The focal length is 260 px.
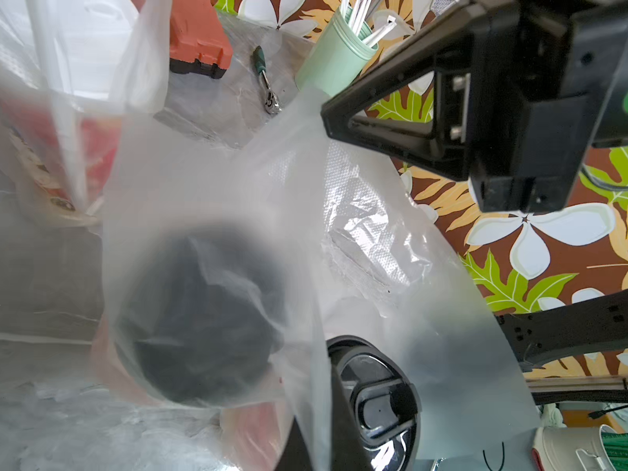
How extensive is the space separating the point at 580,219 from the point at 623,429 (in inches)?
18.67

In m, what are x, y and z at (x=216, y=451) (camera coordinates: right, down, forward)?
(-0.092, 0.193, 0.256)

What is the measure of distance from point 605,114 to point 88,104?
22.3cm

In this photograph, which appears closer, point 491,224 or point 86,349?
point 86,349

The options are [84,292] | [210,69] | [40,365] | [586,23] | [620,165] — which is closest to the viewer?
[586,23]

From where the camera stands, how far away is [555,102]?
83 millimetres

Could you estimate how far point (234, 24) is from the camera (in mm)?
537

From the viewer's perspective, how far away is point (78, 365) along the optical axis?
224 mm

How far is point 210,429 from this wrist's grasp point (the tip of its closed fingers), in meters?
0.23

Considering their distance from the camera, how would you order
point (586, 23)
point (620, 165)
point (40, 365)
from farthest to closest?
point (620, 165)
point (40, 365)
point (586, 23)

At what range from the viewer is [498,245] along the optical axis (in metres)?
0.65

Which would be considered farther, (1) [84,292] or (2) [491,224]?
(2) [491,224]

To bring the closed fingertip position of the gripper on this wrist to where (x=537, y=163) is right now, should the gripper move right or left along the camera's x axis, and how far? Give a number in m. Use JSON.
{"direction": "right", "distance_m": 0.081}

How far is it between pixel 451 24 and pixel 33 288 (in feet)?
1.10

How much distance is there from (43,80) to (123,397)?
0.758 feet

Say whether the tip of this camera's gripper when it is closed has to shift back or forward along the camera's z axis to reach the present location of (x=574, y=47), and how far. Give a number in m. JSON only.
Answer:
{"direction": "back", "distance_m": 0.017}

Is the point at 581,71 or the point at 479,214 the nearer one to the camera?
the point at 581,71

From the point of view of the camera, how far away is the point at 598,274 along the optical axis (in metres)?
0.53

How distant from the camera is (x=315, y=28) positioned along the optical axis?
716 millimetres

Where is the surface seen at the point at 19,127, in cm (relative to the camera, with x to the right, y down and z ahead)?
(-16.2, -5.6, 14.9)

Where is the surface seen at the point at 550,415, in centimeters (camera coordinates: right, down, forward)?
(60.5, 42.9, 65.8)

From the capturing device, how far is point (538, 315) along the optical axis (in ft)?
1.13

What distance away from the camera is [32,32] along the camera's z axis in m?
0.10

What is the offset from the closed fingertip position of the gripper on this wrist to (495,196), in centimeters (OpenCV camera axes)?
(7.5, -6.5, 1.6)

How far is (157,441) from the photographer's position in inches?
9.22

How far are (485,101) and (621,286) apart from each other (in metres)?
0.69

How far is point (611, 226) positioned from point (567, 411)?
486 millimetres
